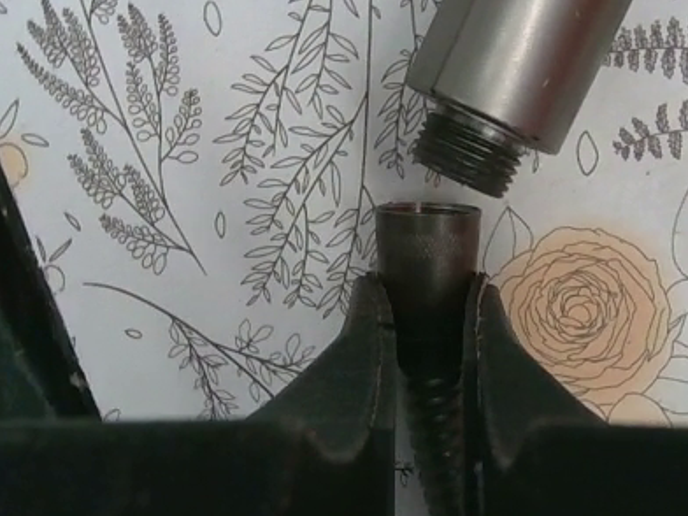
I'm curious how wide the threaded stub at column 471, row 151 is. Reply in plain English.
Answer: For the threaded stub at column 471, row 151, the width is 12 millimetres.
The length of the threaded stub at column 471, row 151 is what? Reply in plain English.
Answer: The estimated length of the threaded stub at column 471, row 151 is 19 millimetres.
